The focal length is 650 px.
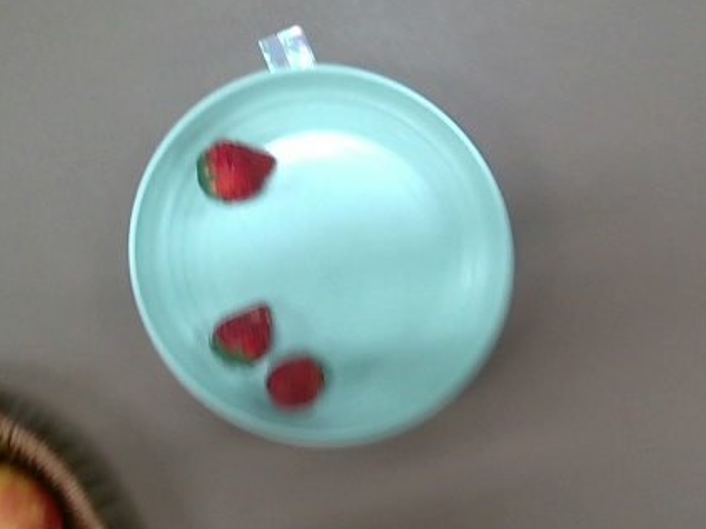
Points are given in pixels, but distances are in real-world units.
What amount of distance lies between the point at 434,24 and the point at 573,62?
0.249 feet

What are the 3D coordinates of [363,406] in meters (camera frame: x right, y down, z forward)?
(0.006, 0.081, 0.366)

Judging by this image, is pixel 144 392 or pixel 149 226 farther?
pixel 144 392

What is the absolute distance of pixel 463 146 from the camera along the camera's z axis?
0.331m

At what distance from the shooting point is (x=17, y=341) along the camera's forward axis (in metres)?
0.381

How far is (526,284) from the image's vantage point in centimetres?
36.5

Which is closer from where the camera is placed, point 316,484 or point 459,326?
point 459,326

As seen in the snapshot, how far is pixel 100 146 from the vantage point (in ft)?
1.185

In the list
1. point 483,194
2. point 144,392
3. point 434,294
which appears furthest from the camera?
point 144,392

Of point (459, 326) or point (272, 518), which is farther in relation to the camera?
point (272, 518)

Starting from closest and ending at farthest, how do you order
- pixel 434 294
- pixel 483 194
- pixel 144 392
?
1. pixel 483 194
2. pixel 434 294
3. pixel 144 392

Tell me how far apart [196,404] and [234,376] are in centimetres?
3.9

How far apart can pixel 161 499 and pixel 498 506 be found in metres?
0.210

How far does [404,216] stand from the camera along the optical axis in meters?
0.355

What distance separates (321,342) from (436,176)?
4.45 inches

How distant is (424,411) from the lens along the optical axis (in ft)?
1.162

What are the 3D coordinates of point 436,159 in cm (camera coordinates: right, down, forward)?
(4.4, -5.4, 34.2)

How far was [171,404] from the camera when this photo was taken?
38.6 cm

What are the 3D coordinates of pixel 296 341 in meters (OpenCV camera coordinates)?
(-0.032, 0.044, 0.369)

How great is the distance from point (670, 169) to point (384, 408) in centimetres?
20.8

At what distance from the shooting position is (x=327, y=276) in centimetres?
36.3

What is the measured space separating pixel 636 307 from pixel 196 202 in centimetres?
25.5

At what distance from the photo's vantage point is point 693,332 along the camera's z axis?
0.367 m
